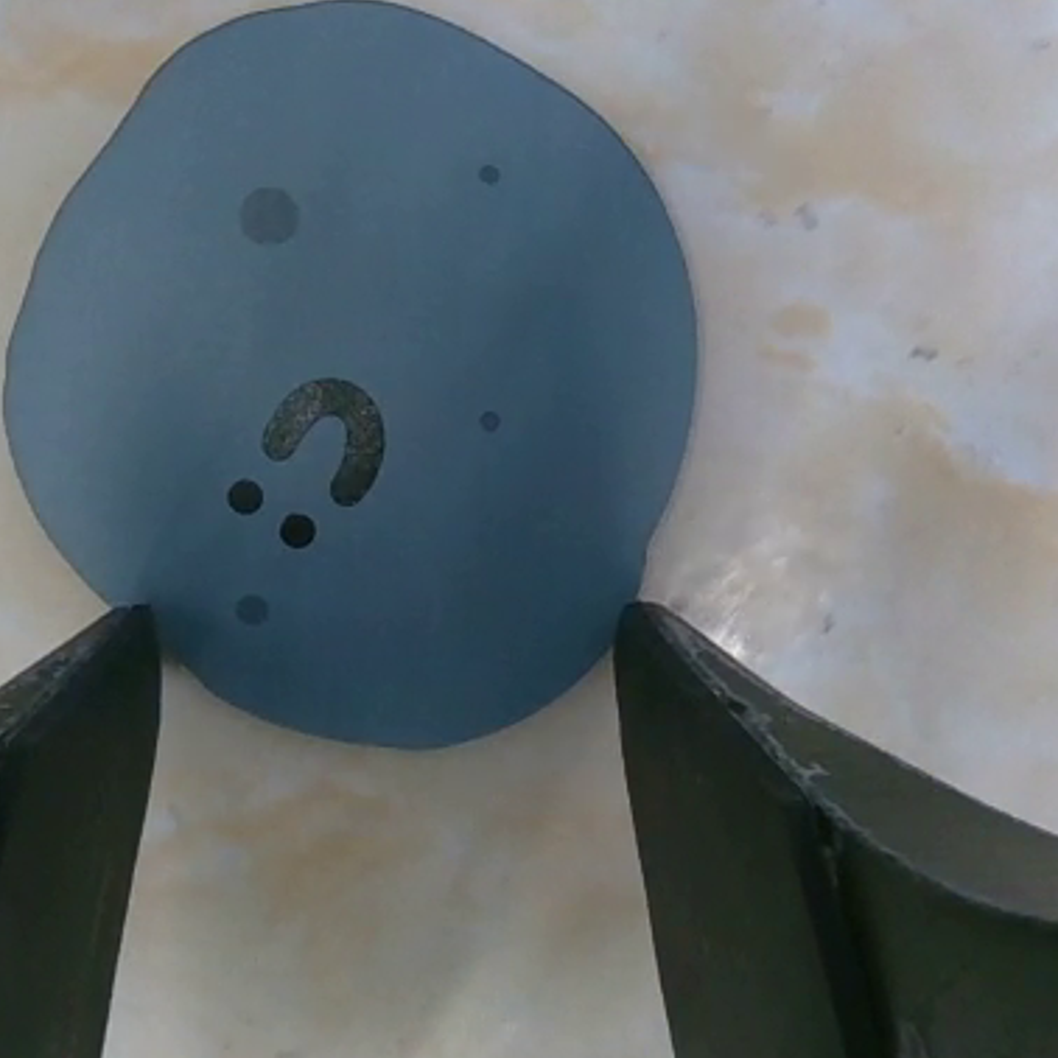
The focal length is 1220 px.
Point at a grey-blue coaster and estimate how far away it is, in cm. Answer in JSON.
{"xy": [354, 373], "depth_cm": 14.7}
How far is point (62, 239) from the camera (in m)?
0.147
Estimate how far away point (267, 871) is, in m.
0.155
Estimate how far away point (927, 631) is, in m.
0.152
